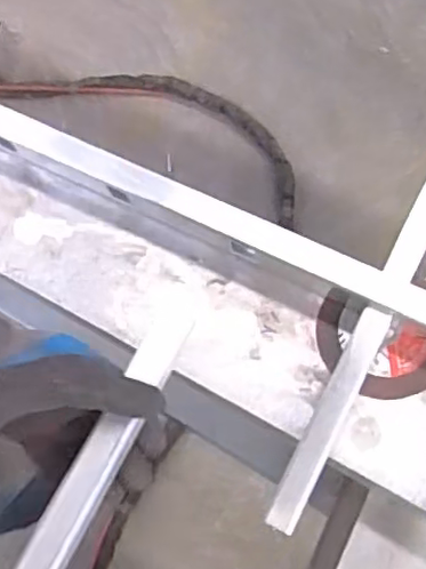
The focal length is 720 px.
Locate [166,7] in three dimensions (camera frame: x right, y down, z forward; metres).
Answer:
(-0.104, -0.634, 1.659)

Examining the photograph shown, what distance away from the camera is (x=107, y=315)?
2.220ft

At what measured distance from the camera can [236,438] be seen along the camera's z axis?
80.8 centimetres

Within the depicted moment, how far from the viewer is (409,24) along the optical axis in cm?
157.3

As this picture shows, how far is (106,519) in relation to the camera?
1218 millimetres

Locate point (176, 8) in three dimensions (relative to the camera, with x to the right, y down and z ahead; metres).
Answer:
(-0.082, -0.637, 1.672)

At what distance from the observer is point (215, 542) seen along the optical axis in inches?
49.59

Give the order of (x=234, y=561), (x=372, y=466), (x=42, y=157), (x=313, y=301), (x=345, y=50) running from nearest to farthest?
1. (x=372, y=466)
2. (x=313, y=301)
3. (x=42, y=157)
4. (x=234, y=561)
5. (x=345, y=50)

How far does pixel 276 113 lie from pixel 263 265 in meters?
0.969

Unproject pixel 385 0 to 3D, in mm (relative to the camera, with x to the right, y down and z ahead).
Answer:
(390, -641, 1594)

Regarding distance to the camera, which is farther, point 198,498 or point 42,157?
point 198,498

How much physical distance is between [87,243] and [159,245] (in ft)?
0.232

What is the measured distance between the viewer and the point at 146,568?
1268mm

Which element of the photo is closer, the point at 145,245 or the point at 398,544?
the point at 398,544

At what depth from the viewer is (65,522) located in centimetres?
47.1

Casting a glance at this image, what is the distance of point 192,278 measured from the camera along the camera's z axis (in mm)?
676

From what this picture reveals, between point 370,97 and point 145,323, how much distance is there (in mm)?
1058

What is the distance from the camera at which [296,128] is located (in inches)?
60.84

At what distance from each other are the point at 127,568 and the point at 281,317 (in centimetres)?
80.2

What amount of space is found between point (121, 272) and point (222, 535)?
0.735m

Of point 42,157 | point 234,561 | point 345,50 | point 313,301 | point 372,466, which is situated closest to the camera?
point 372,466

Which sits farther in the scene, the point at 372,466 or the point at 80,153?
the point at 80,153

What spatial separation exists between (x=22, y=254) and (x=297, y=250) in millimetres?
269
